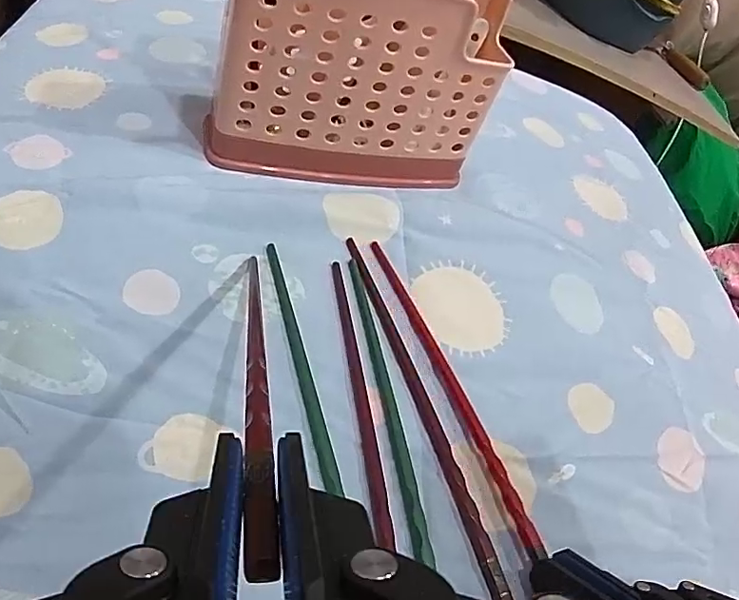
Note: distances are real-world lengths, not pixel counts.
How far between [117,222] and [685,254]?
1.592 ft

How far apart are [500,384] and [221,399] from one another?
155 mm

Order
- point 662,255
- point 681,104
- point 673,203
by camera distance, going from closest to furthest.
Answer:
1. point 662,255
2. point 673,203
3. point 681,104

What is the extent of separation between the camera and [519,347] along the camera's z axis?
344 mm

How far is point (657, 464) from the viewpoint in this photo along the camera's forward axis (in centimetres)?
32.4

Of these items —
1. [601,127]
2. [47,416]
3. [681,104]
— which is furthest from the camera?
[681,104]

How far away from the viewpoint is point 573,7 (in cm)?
75.6

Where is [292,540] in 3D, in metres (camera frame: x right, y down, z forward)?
(-0.011, 0.038, 0.085)

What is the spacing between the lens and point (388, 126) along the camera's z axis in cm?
36.8

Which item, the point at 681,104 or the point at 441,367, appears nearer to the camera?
the point at 441,367

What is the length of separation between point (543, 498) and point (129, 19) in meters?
0.499

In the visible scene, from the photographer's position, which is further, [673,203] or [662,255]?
[673,203]

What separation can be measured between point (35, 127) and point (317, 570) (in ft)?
1.193

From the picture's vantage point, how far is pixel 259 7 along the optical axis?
0.284 m

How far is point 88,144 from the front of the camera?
33.6 cm

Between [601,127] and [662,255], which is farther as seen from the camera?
[601,127]

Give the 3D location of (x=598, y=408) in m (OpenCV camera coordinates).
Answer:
(0.143, 0.065, 0.336)

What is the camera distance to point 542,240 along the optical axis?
0.417 metres

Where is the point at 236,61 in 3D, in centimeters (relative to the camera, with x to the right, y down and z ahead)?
(-7.2, -13.8, 31.0)

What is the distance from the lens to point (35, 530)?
0.193m

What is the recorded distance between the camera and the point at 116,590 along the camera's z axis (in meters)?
0.065

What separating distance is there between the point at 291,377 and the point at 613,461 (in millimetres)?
195

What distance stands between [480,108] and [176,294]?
0.234 metres
